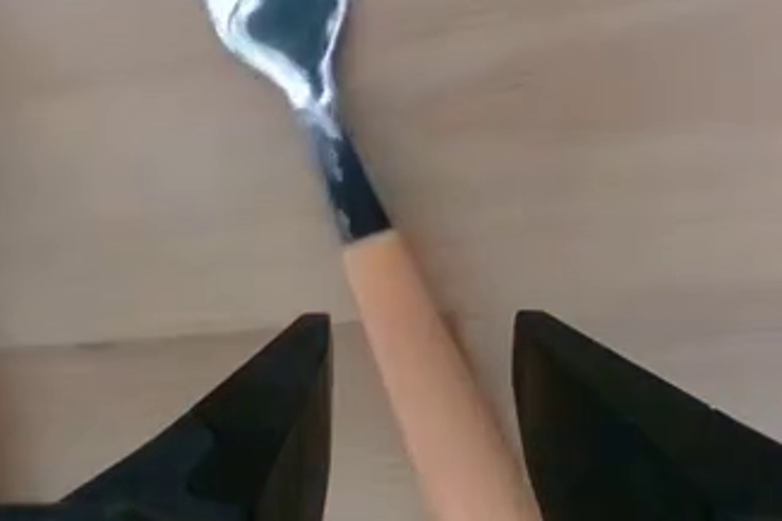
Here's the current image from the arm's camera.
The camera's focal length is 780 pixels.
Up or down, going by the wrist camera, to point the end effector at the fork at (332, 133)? up
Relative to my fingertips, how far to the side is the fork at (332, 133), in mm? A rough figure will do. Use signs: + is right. -11
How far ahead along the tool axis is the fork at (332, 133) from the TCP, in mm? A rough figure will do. 27
